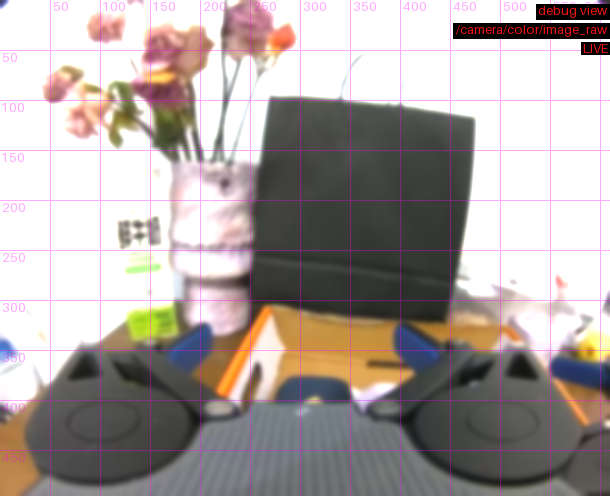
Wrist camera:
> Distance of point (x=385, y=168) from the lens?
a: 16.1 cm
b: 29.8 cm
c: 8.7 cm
b
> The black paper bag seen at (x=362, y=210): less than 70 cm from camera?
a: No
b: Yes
b
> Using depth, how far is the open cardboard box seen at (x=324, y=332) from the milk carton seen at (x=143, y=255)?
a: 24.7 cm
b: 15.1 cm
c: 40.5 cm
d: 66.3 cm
a
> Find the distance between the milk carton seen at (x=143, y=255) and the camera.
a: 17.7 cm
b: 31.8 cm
b
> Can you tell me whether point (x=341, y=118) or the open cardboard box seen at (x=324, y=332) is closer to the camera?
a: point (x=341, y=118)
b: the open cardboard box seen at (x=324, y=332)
a
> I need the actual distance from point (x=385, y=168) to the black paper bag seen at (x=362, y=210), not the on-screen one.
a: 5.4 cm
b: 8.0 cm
a
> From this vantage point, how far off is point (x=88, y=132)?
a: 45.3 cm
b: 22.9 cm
b
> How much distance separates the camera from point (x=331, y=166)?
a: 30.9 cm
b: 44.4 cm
a
